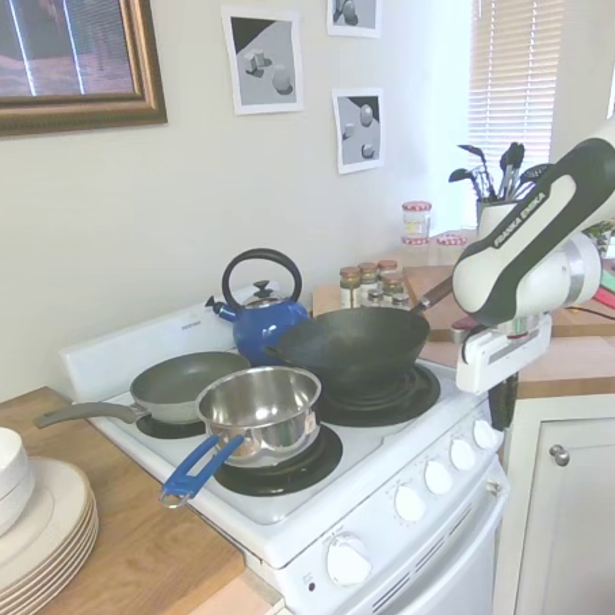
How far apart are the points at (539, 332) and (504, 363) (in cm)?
10.0
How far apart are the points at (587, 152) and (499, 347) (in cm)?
32.7
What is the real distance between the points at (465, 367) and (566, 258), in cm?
19.7
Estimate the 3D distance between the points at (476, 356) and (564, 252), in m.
0.176
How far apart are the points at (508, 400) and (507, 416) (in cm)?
2.7
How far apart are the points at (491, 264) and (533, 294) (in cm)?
6.3
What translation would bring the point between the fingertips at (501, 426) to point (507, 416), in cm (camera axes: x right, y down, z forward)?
0.1, -1.8, -1.9
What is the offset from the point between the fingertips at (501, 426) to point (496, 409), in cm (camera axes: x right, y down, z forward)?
-1.5, -2.8, -1.7
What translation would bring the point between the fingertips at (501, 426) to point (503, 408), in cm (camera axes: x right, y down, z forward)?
-0.9, -3.2, -2.9
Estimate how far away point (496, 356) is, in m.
0.745
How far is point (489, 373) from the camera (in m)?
0.738
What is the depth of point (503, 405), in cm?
79.8
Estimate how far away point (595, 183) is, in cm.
46.7
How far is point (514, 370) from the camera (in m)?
0.780
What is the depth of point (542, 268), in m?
0.600
